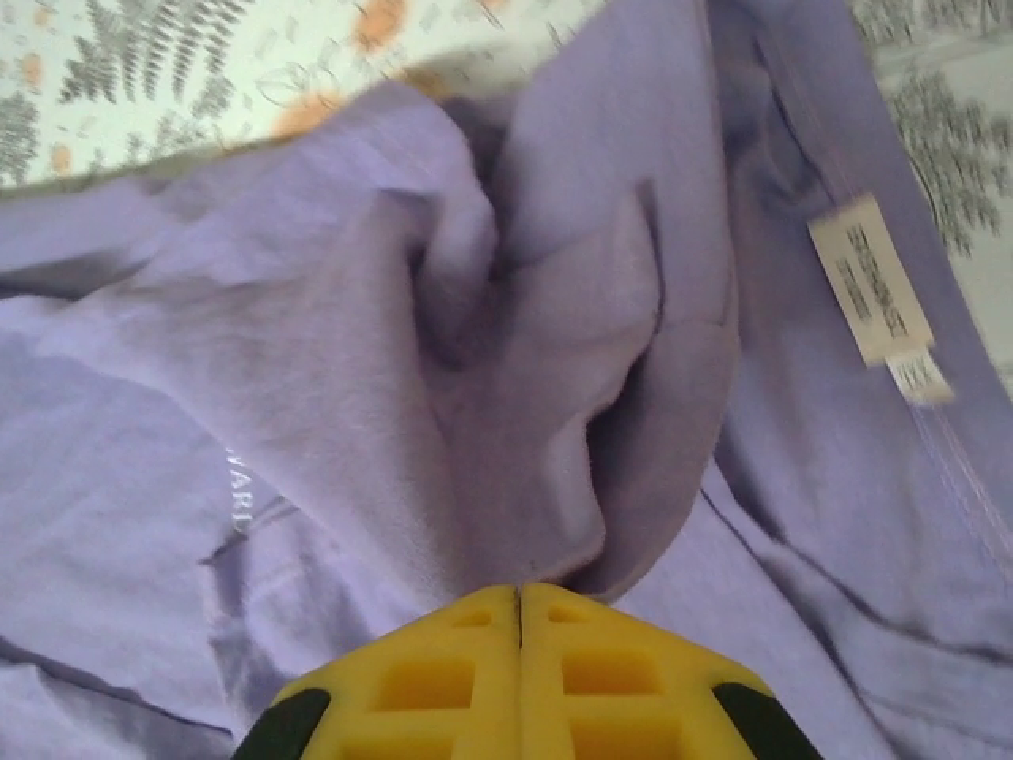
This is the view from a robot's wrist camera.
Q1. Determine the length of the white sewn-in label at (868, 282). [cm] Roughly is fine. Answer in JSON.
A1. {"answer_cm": 4}

